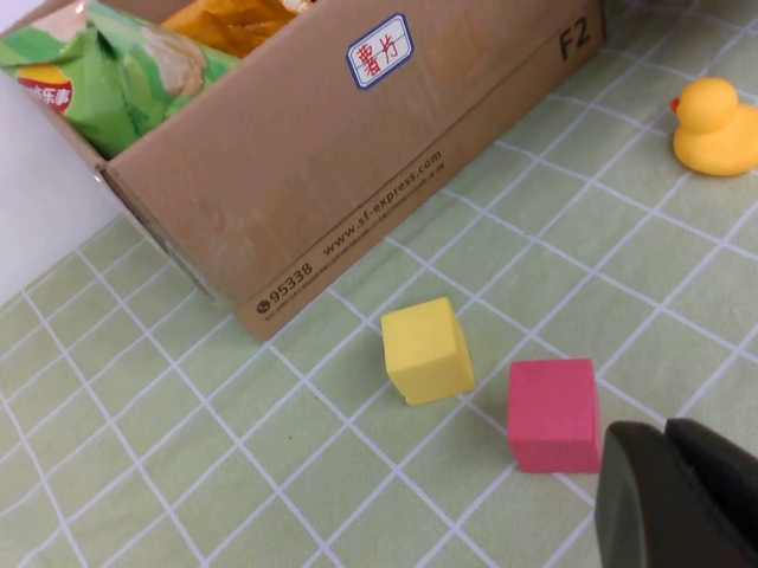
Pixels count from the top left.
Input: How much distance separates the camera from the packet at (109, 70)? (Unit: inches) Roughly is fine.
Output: 14
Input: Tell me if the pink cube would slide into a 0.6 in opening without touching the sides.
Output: no
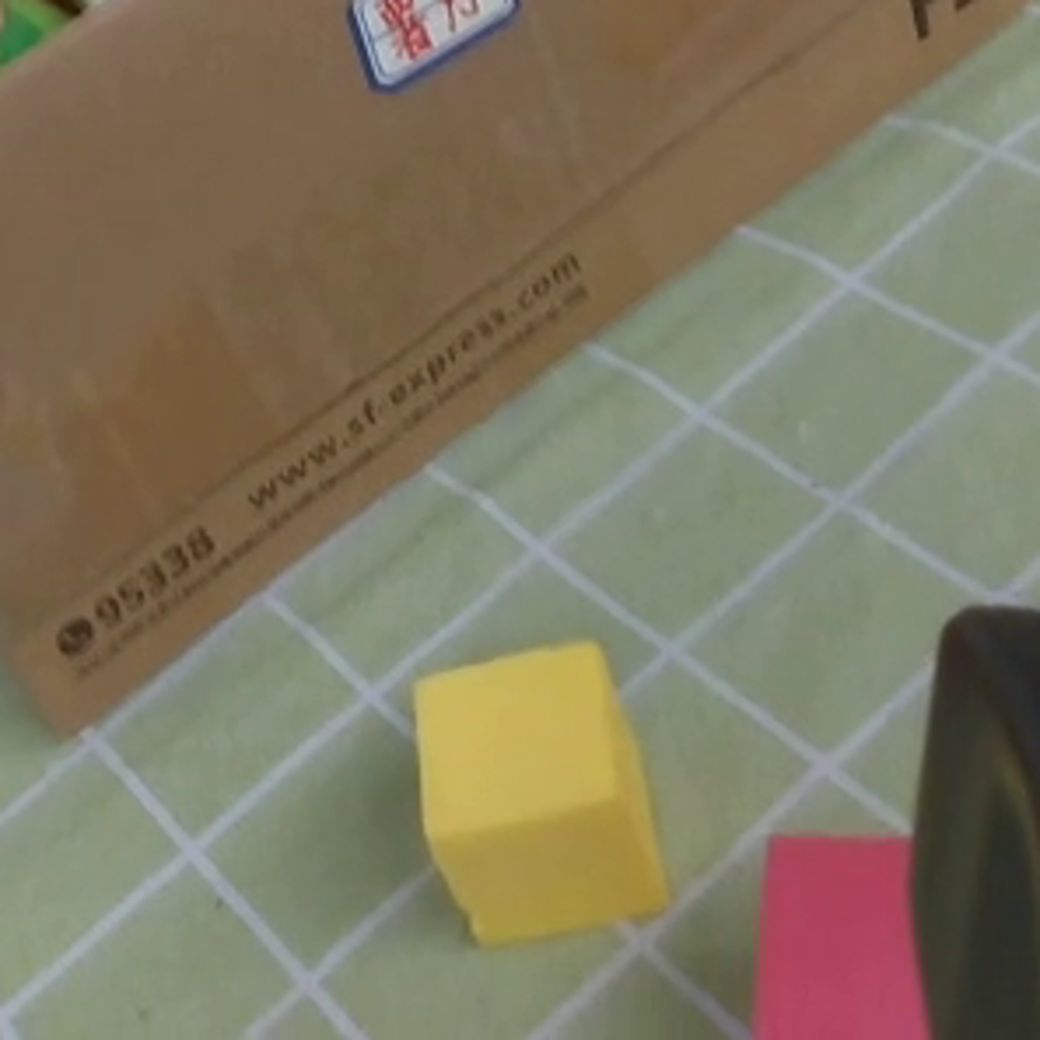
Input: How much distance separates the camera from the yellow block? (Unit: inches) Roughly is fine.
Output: 15
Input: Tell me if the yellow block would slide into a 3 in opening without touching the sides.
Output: yes
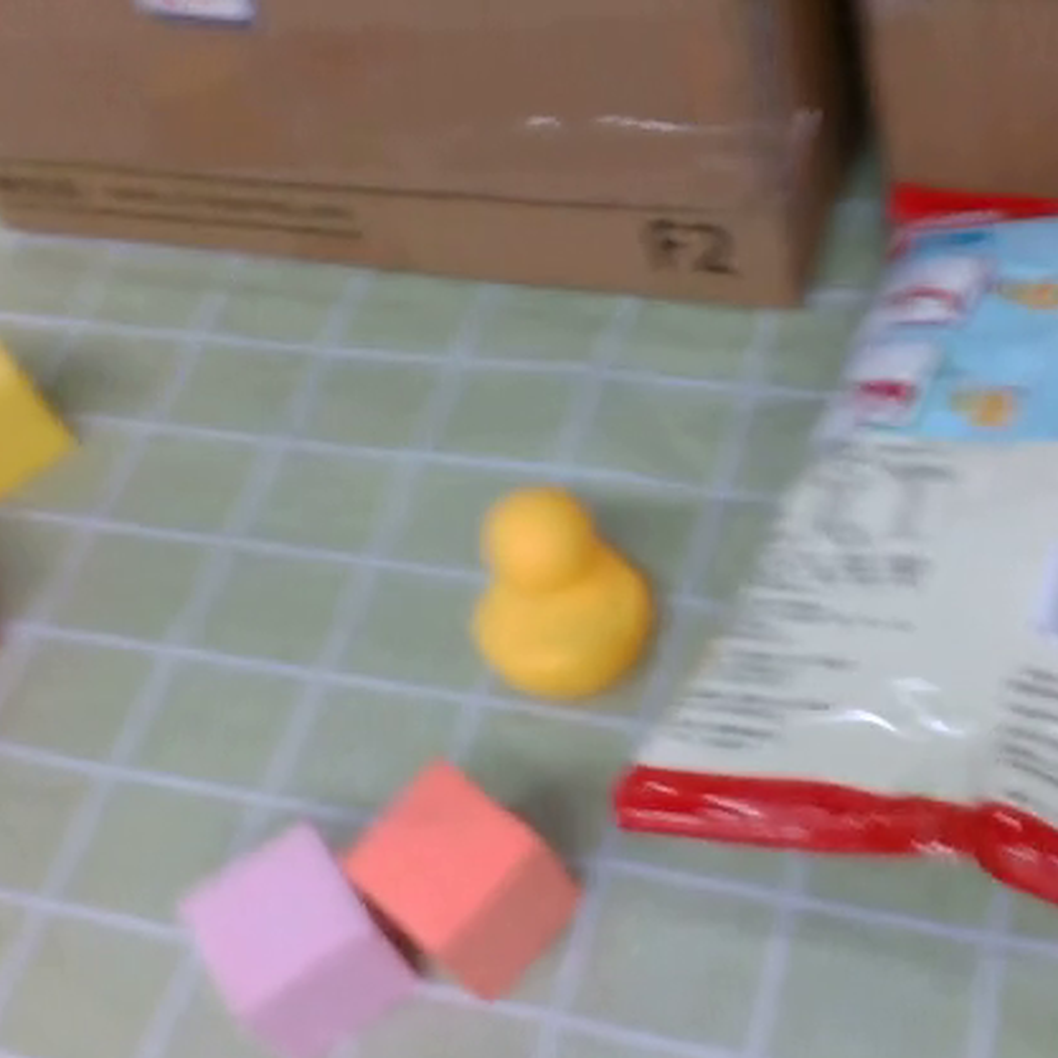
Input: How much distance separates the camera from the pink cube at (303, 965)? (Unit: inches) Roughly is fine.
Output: 13
